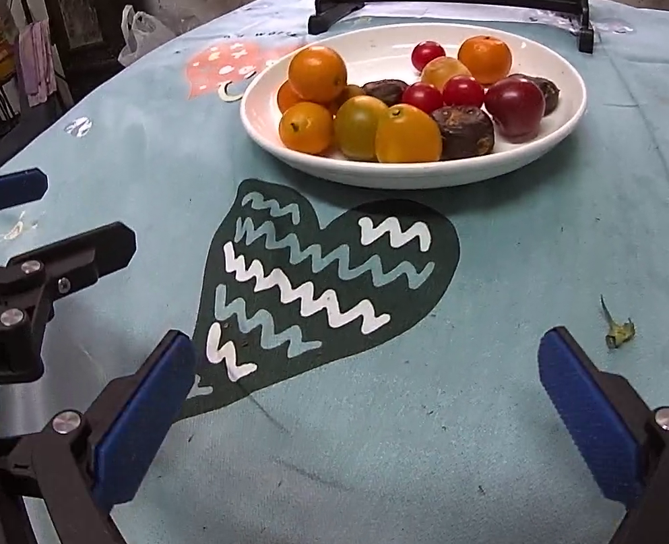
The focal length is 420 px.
Need the farther of the dark wrinkled fruits seen at (467,131) and the small green scrap seen at (618,329) from the camera. the dark wrinkled fruits
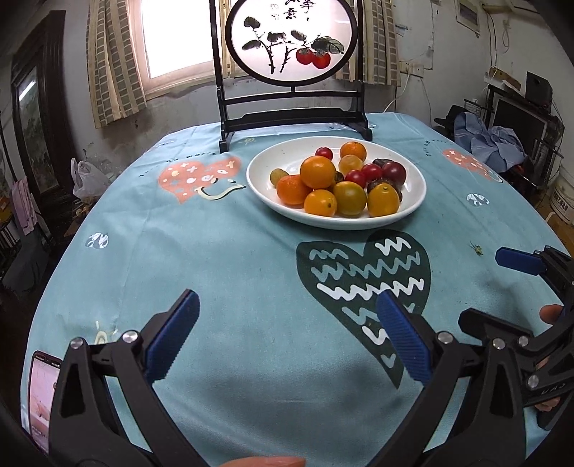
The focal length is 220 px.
Need the farther of the surface at (242,63) and the teal tablecloth seen at (215,259) from the camera. the surface at (242,63)
